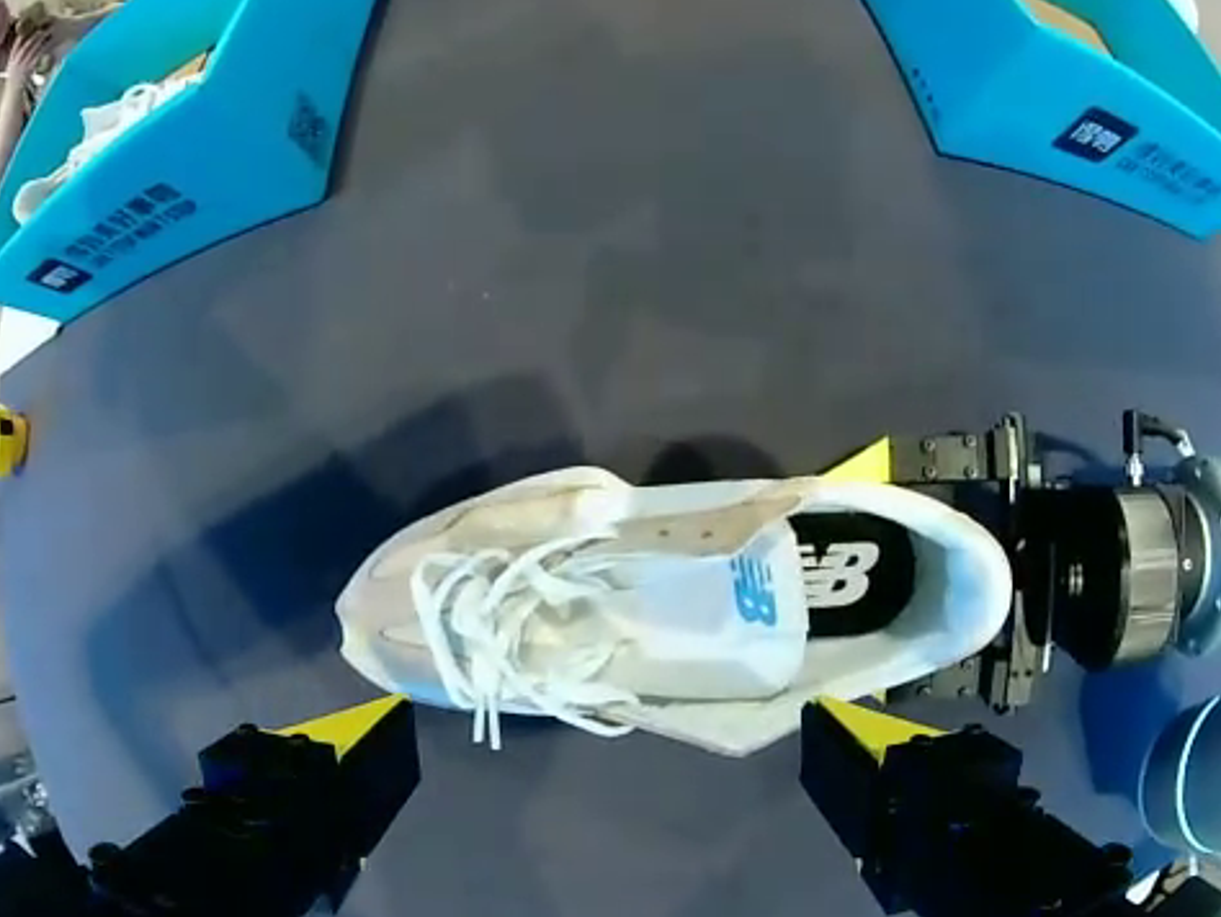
<question>A curtain is raised over the photo from its bottom edge. Which of the blue shoebox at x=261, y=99 or the shoe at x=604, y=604 gets covered first?</question>
<answer>The shoe</answer>
<question>A person facing toward the camera: which side of the blue shoebox is the shoe on for them, left or right?</question>
<answer>Left</answer>
<question>Looking at a see-through print of this image from the printed side, is the blue shoebox to the right or left of the insole?</question>
<answer>Left</answer>
<question>Where would the insole land, top or bottom, once the image is given a quarter-turn clockwise?</question>
<answer>Bottom</answer>
